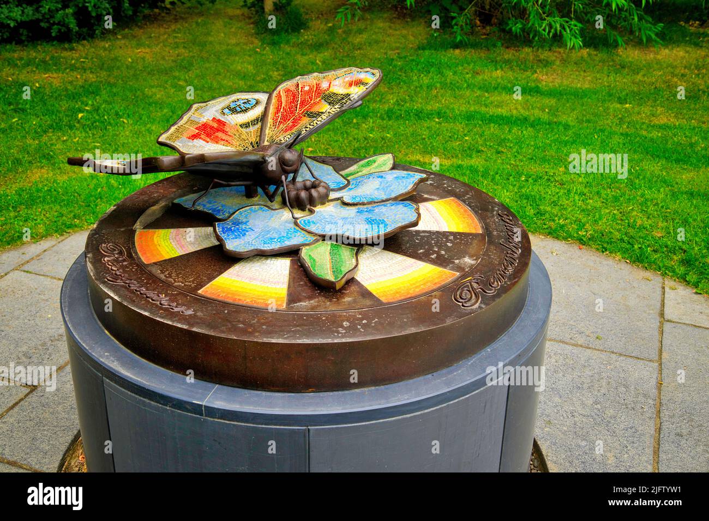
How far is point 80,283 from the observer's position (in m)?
2.73

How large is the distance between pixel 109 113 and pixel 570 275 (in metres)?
5.47

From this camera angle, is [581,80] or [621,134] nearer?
[621,134]

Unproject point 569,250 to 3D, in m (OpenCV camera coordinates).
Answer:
(1.65, -0.08, 5.11)

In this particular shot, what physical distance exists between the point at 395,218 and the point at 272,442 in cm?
98

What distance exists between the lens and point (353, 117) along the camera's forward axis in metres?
7.66

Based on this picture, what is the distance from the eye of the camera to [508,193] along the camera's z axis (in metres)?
6.00

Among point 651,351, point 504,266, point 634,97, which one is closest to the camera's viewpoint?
point 504,266

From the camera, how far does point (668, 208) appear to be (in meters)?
5.78

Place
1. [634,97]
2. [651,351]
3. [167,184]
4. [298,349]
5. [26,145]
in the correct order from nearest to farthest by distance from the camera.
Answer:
[298,349], [167,184], [651,351], [26,145], [634,97]

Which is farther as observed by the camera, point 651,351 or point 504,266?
point 651,351

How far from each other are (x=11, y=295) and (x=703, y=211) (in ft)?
17.9

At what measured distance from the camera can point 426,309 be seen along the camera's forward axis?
7.30ft

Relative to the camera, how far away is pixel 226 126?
2.91 metres

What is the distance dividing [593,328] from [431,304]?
2320 millimetres

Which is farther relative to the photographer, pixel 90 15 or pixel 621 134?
pixel 90 15

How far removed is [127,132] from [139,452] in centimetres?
540

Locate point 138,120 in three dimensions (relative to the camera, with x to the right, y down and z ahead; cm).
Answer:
(-239, -154, 735)

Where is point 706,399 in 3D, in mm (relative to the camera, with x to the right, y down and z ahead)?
(1886, 745, 3570)

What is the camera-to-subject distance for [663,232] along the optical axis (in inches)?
212

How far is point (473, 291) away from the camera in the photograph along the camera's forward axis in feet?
7.66

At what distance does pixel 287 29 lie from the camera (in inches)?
404

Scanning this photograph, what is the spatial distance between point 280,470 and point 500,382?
80 cm
